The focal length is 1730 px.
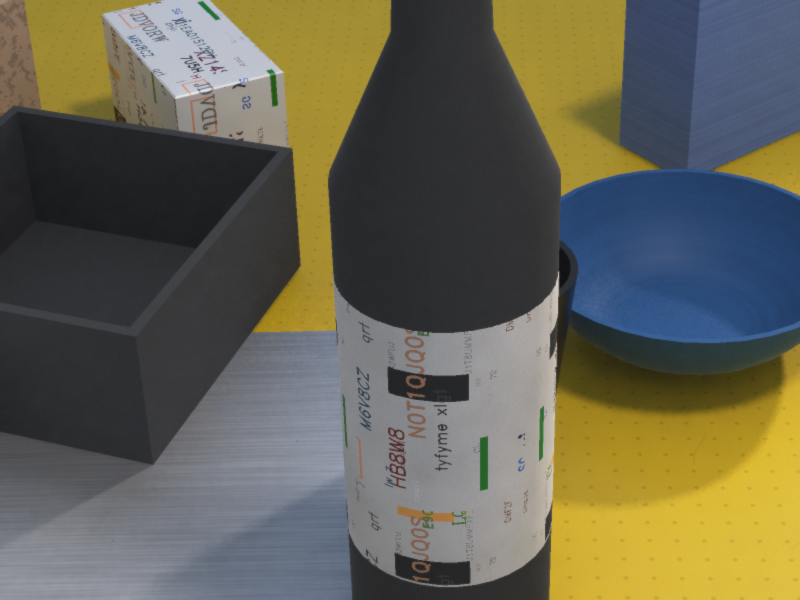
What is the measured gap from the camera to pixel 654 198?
85.3 cm

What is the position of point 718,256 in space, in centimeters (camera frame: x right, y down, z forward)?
(15.6, -2.1, 84.6)

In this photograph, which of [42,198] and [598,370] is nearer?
[598,370]

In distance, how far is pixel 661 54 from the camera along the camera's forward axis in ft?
2.976

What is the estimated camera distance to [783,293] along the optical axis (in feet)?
2.685

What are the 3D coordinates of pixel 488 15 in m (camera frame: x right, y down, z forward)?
(0.027, -0.086, 0.525)

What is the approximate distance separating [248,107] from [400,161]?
0.376m

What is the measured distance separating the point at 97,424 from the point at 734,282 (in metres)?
0.314

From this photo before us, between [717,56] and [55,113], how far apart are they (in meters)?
0.340

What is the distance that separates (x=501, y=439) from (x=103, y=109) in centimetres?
51.0

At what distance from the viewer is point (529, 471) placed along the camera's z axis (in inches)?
23.60

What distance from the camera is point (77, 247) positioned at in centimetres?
88.0

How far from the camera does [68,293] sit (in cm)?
84.5

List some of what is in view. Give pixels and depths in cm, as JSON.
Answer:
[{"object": "bin", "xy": [111, 259], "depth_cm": 87.0}]

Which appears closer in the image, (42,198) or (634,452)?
(634,452)

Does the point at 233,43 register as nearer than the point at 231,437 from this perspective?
No

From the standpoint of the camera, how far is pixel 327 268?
2.849 feet

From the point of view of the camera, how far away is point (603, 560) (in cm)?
68.5
